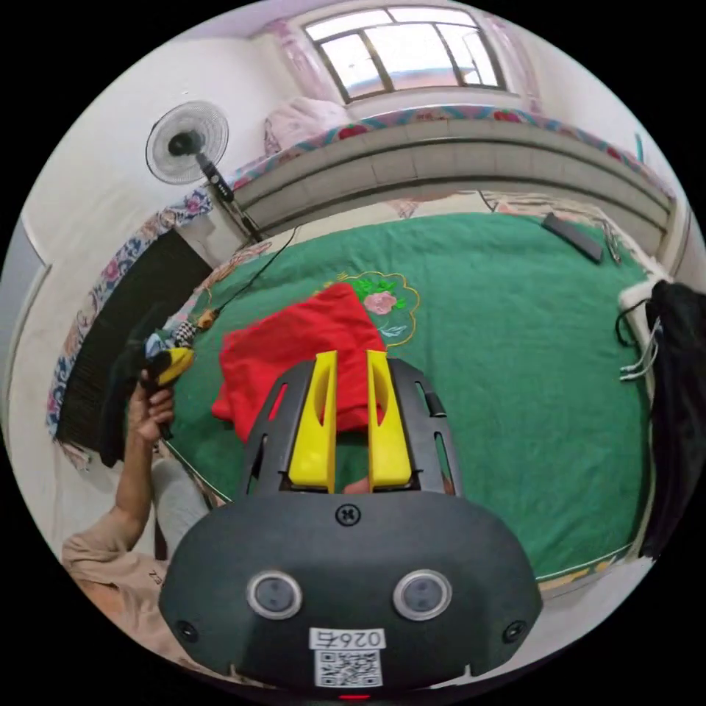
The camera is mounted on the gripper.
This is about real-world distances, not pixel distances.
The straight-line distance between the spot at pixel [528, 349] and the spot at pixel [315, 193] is 136.0 cm.
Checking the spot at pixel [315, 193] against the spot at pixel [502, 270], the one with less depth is the spot at pixel [502, 270].
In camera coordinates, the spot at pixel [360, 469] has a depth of 24.3 cm.
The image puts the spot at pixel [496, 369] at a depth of 24.3 cm.
